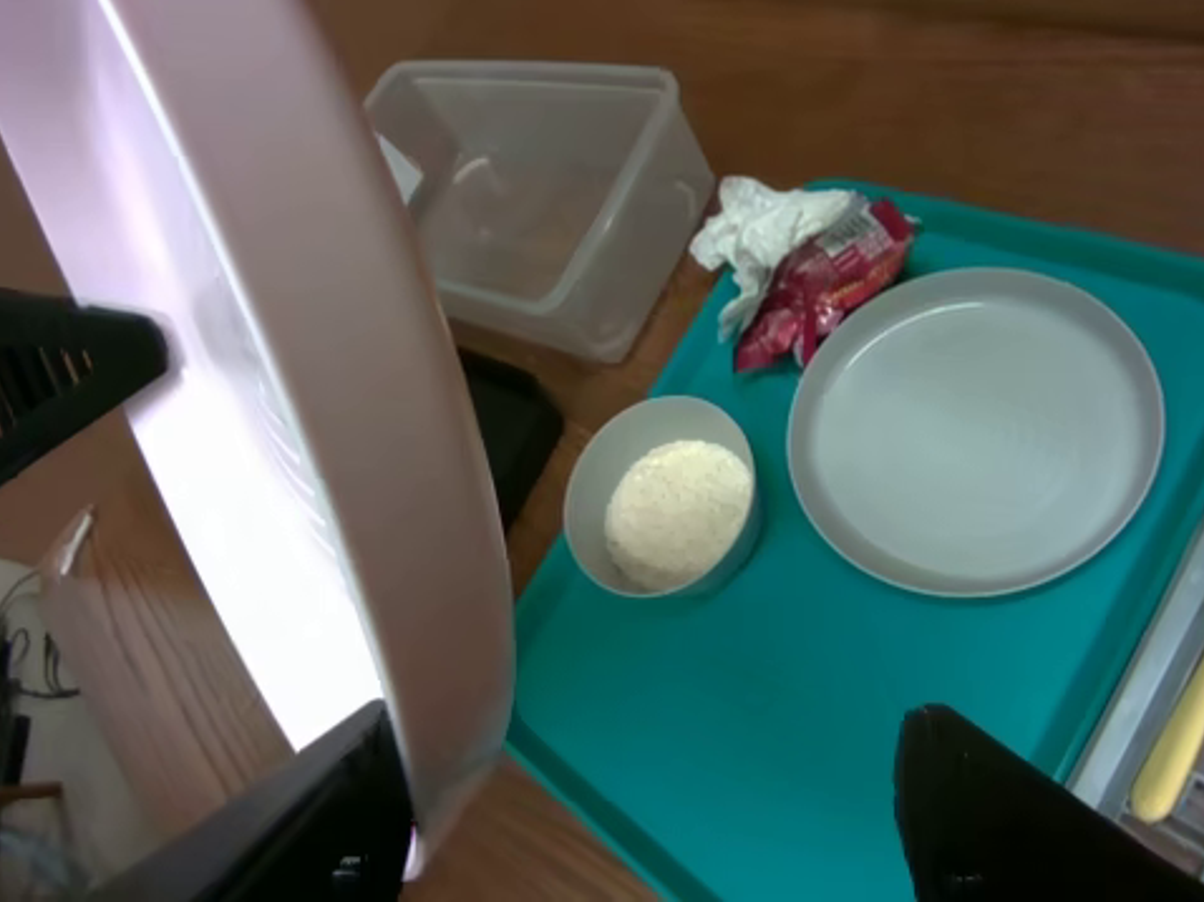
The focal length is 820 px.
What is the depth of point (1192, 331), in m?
0.408
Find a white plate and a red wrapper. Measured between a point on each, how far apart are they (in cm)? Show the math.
White plate: pixel (978, 419), depth ≈ 43.9 cm
Red wrapper: pixel (845, 263), depth ≈ 46.4 cm
Difference across the image ≈ 11.1 cm
Depth difference = 46.4 − 43.9 = 2.5 cm
Distance = √(difference across the image² + depth difference²) = √(11.1² + 2.5²) = 11.4 cm
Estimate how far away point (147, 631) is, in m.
0.705
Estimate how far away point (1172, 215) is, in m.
0.441
